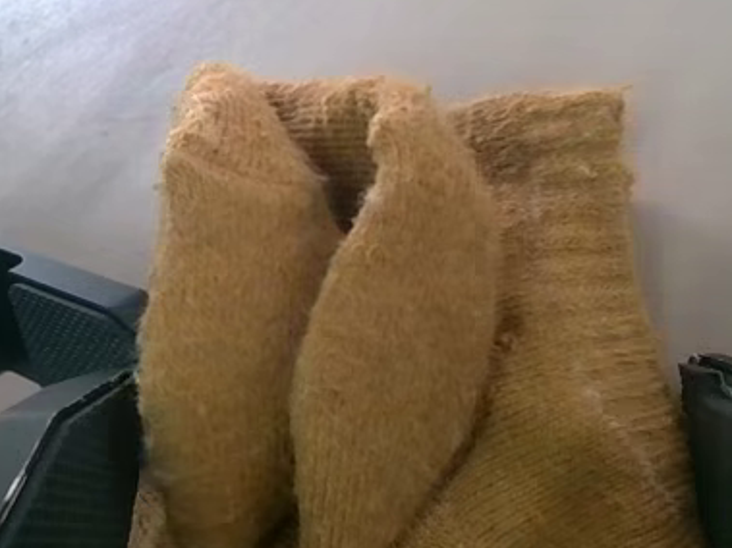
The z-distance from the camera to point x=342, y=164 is 98 mm.
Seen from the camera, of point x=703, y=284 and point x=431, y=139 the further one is point x=703, y=284.
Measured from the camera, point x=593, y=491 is 85 mm away.
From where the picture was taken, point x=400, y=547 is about 88 mm away.
